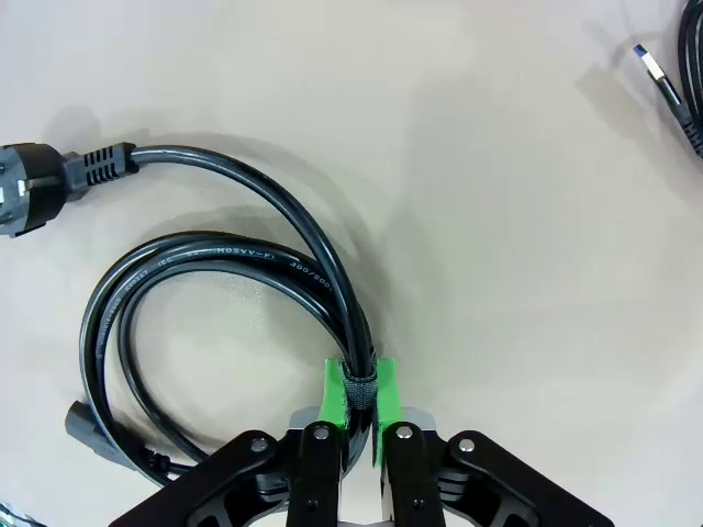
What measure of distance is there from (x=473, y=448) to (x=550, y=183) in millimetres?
99

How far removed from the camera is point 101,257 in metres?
0.148

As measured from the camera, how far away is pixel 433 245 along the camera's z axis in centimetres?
14.4

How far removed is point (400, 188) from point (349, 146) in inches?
0.91

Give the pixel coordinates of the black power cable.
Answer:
(220, 258)

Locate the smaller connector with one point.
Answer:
[88, 423]

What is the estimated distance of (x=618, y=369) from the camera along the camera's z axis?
162mm

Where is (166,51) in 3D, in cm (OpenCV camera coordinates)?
(-7.0, -8.3, 12.1)

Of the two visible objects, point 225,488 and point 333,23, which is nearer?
point 225,488

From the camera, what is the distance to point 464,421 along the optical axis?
171 mm

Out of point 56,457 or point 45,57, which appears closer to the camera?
point 45,57

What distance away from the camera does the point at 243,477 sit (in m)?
0.087

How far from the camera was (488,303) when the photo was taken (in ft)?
0.497

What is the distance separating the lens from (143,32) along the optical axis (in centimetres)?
11.8

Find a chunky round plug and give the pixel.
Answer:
(28,187)

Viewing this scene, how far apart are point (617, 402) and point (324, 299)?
164 millimetres

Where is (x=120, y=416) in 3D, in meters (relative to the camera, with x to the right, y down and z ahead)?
(-0.125, 0.078, 0.178)

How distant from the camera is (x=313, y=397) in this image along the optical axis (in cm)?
16.8

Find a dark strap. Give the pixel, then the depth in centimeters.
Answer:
(359,381), 13.7 centimeters

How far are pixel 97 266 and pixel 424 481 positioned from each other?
0.154 metres
